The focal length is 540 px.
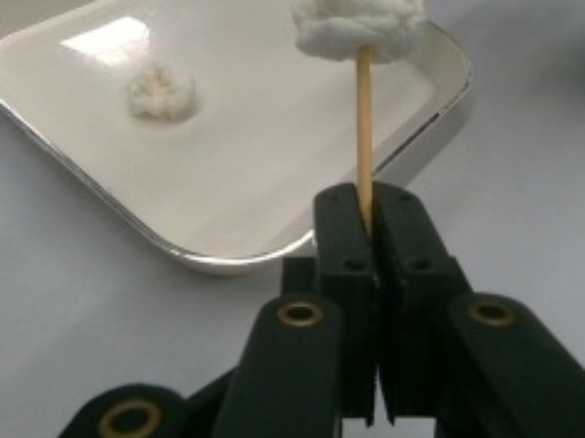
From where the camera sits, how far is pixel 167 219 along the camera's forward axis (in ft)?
0.535

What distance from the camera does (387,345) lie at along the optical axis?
0.083 metres

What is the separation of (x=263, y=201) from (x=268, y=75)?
0.205 ft

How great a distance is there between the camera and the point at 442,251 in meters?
0.082

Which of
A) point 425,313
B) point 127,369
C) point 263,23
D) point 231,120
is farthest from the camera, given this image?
point 263,23

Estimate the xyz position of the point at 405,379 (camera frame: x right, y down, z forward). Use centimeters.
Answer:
(1.6, 2.3, 7.9)

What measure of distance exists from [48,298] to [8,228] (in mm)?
26

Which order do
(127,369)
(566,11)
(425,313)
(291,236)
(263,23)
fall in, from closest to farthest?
(425,313) < (127,369) < (291,236) < (263,23) < (566,11)

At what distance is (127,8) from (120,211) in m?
0.119

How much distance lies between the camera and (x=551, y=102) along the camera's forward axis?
0.232 metres

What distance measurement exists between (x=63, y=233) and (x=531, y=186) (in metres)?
0.162

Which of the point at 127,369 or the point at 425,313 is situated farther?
the point at 127,369

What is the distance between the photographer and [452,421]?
0.242 feet

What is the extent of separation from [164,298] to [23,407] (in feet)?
0.136

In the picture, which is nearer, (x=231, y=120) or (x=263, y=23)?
(x=231, y=120)

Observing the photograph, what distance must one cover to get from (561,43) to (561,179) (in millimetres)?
99

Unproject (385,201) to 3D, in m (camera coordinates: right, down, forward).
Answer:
(0.017, -0.003, 0.098)

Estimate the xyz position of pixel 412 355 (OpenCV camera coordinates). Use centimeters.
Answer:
(1.7, 2.0, 7.8)

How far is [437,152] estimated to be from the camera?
20.1 centimetres

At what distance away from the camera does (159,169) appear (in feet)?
0.569

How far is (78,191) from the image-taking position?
0.545ft

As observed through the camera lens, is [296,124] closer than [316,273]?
No

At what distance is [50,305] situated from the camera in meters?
0.143
